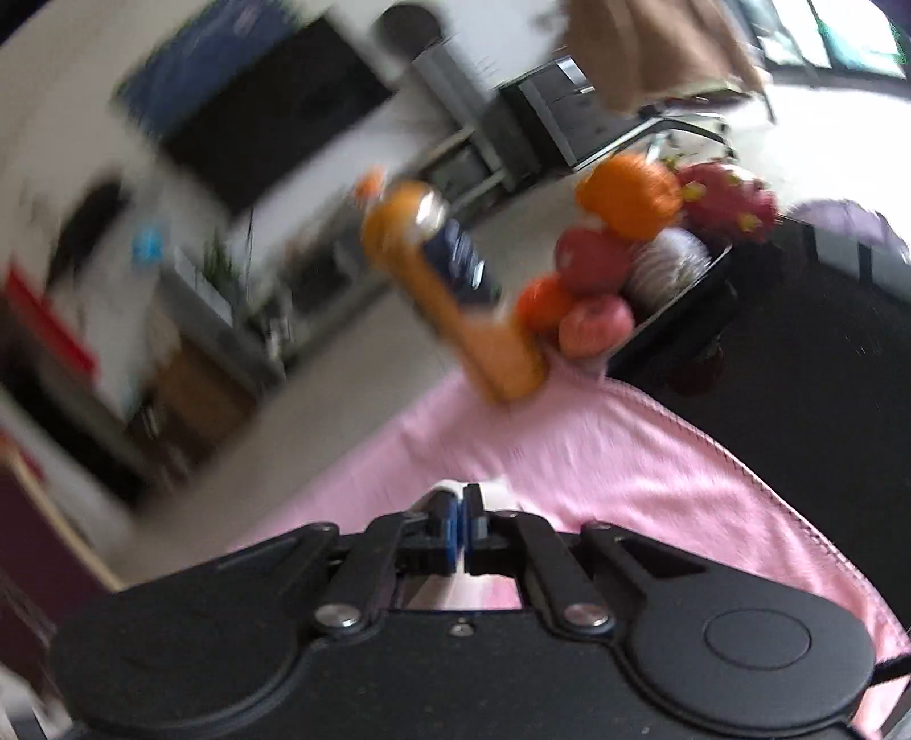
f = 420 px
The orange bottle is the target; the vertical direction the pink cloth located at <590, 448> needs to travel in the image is up.
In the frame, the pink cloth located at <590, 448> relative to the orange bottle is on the right.
